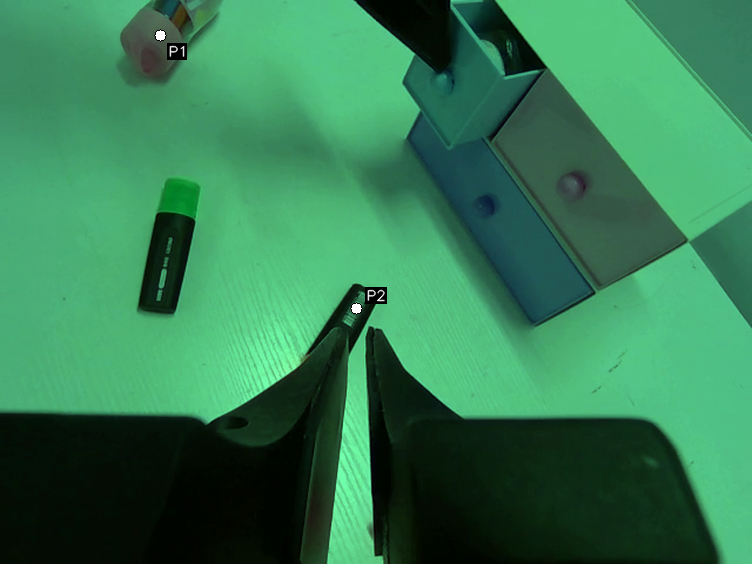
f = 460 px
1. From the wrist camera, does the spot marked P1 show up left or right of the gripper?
left
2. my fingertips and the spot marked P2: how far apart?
about 20.5 centimeters
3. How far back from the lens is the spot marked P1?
about 37.7 centimeters
